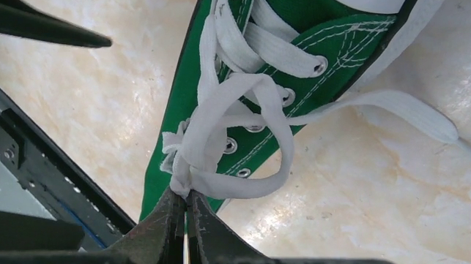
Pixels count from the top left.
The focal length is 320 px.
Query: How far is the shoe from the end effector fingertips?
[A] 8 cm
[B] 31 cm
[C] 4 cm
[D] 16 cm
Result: [A] 8 cm
